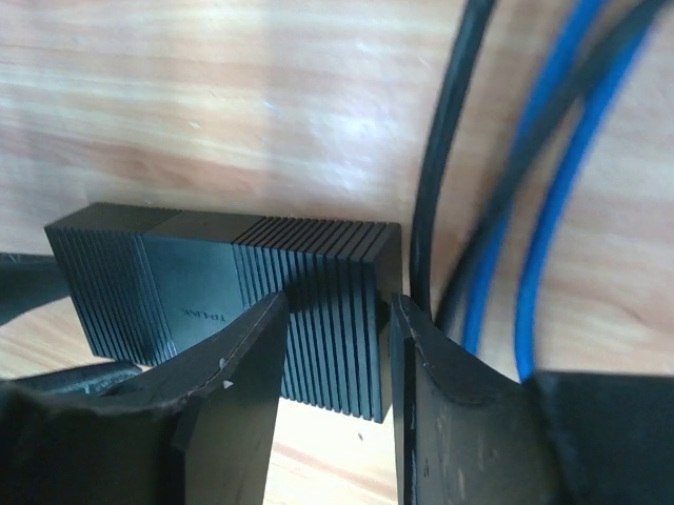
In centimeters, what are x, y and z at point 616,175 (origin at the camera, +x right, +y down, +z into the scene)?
(7.7, -2.1, 12.1)

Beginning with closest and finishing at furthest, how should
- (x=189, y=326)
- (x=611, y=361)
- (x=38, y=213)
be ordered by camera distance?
(x=611, y=361) → (x=189, y=326) → (x=38, y=213)

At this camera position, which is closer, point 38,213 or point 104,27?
point 104,27

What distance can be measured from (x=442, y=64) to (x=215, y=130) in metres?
0.083

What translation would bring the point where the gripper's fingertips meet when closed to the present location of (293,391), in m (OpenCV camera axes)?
(-0.014, 0.035, 0.019)

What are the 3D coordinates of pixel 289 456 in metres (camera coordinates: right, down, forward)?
(-0.024, 0.105, 0.232)

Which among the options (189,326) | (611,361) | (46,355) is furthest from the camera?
(46,355)

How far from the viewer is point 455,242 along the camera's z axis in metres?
0.148

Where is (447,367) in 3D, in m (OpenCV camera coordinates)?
(0.020, 0.021, 0.083)

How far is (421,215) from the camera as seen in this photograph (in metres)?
0.146

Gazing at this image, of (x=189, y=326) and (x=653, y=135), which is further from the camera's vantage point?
(x=189, y=326)

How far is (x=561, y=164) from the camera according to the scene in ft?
0.409

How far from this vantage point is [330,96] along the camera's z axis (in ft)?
0.467

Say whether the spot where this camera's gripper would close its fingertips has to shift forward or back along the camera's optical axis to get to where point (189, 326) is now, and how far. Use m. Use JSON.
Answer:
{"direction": "forward", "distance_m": 0.024}

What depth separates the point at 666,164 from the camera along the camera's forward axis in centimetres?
11.6

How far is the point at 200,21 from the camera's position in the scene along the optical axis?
148 mm

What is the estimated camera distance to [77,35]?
0.169 metres

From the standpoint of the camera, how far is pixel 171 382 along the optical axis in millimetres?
76

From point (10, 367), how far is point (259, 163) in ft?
0.863

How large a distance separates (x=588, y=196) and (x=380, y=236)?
0.062m

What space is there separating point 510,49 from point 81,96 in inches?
6.33

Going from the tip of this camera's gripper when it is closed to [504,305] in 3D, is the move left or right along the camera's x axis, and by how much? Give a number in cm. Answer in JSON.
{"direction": "right", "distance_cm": 5.8}

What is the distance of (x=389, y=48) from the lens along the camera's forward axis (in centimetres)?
13.0

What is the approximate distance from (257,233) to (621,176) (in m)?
0.112

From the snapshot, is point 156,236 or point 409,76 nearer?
point 409,76

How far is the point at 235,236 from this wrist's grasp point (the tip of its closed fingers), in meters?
0.040

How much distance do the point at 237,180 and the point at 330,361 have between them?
0.245 feet
